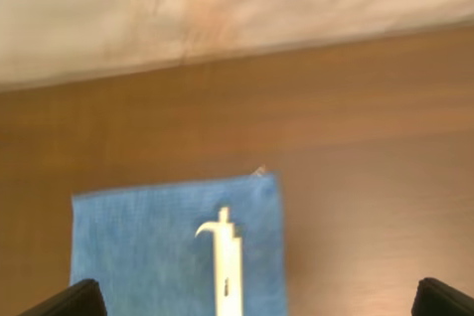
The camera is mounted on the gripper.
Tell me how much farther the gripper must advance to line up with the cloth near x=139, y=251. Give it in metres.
0.261

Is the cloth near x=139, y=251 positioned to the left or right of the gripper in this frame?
left

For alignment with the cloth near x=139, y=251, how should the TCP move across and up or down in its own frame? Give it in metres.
left: 0.166 and down: 0.204

